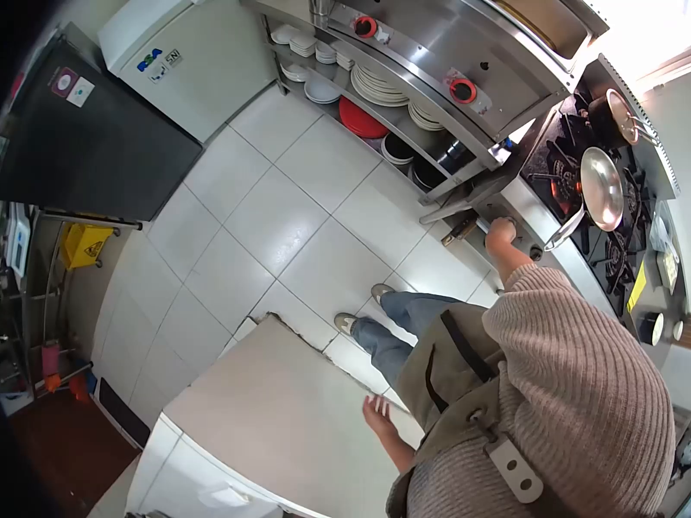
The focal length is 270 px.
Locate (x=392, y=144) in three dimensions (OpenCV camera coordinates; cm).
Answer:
(18.1, -46.6, 99.1)

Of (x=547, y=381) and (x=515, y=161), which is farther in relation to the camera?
(x=515, y=161)

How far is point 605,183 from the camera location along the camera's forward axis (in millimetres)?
406

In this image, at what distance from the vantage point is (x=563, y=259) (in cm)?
48.0

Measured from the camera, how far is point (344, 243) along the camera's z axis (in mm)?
1251

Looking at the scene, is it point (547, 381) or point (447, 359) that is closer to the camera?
point (547, 381)

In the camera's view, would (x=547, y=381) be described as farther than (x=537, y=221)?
No

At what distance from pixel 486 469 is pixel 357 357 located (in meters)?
1.358

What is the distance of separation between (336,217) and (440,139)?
23.61 inches

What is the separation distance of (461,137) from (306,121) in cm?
88.1

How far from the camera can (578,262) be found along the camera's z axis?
0.461 m

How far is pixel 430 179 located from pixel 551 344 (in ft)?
3.037

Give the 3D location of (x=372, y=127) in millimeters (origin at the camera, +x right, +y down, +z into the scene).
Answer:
(98, -540, 983)

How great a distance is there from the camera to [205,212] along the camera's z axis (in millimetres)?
1208

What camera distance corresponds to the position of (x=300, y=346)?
123.1 centimetres

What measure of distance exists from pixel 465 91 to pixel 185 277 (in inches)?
57.29

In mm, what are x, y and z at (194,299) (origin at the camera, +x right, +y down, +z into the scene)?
(-825, 216, 1255)

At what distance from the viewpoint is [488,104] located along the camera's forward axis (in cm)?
42.4

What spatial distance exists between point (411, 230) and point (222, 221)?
37.16 inches

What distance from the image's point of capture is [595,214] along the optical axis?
0.429 metres

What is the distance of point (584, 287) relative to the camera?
0.466 meters
